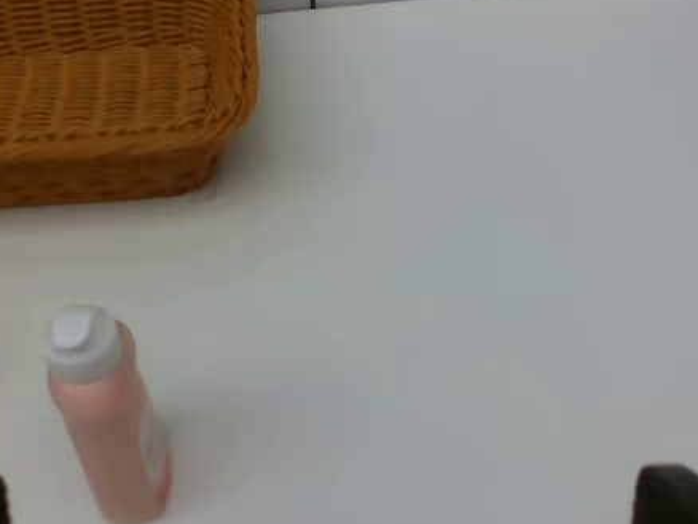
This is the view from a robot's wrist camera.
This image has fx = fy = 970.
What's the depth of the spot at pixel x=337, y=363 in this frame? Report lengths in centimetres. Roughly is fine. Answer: About 47 cm.
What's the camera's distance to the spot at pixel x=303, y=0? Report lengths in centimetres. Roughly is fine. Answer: 68 cm from the camera.
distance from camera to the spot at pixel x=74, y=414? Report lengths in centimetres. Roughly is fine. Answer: Looks like 35 cm.
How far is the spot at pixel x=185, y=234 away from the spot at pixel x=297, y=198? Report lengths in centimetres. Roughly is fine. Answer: Approximately 7 cm.
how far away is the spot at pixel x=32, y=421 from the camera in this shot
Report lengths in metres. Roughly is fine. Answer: The camera is 0.45 m from the spot at pixel x=32, y=421.
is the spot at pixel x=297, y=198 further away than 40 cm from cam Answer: Yes
